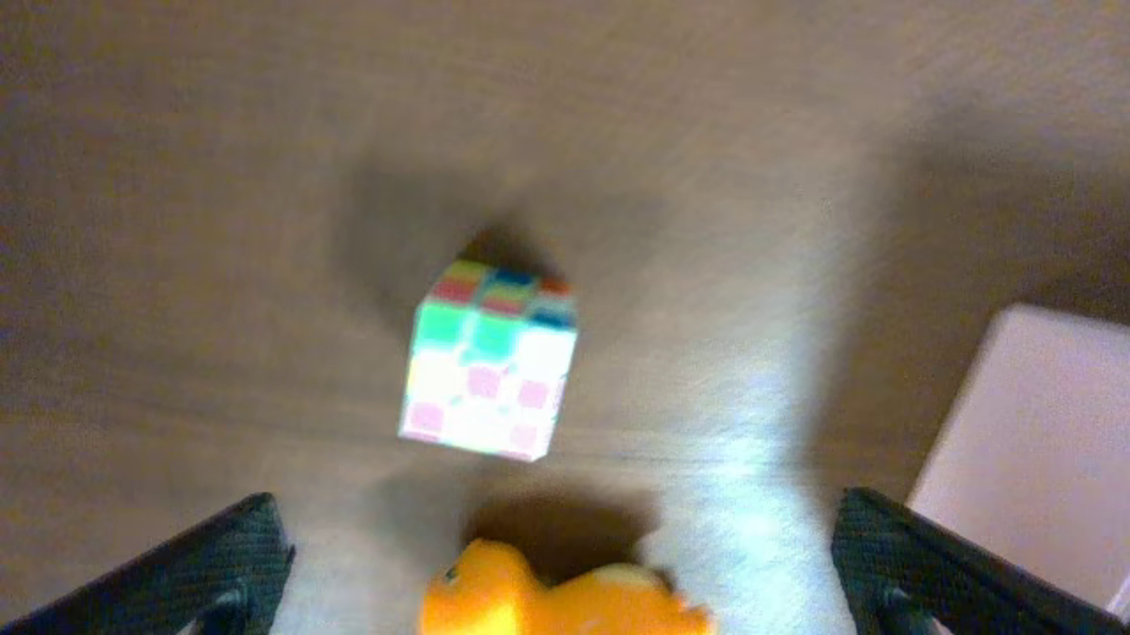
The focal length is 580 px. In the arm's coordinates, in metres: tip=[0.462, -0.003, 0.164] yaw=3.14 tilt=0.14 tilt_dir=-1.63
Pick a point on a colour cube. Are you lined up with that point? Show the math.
Colour cube: pixel (497, 316)
Going straight down, the gripper lands at: (563, 274)
Gap right in the image ≈ -0.024 m
Gap up in the image ≈ -0.002 m
Image right, in the arm's axes = (cos(yaw), sin(yaw)) = (cos(3.14), sin(3.14)) = (-1.000, 0.002)
Image up, in the arm's axes = (-sin(yaw), cos(yaw)) = (-0.002, -1.000)
Move = gap right × image right + gap up × image up = -0.024 × (-1.000, 0.002) + (-0.002) × (-0.002, -1.000) = (0.024, 0.002) m
Target = tip + move = (0.462, -0.003) + (0.024, 0.002) = (0.486, -0.001) m
Length of the move = √(0.024² + 0.002²) = 0.024 m
Lined up (within 0.02 m)? 0.024 ≥ 0.02, so no
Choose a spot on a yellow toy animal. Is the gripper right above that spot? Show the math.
Yellow toy animal: pixel (488, 600)
Going straight down, the gripper lands at: (563, 274)
Gap right in the image ≈ -0.035 m
Gap up in the image ≈ -0.147 m
Image right, in the arm's axes = (cos(yaw), sin(yaw)) = (cos(3.14), sin(3.14)) = (-1.000, 0.002)
Image up, in the arm's axes = (-sin(yaw), cos(yaw)) = (-0.002, -1.000)
Move = gap right × image right + gap up × image up = -0.035 × (-1.000, 0.002) + (-0.147) × (-0.002, -1.000) = (0.035, 0.147) m
Target = tip + move = (0.462, -0.003) + (0.035, 0.147) = (0.497, 0.144) m
Length of the move = √(0.035² + 0.147²) = 0.151 m
Lined up (within 0.02 m)? 0.151 ≥ 0.02, so no
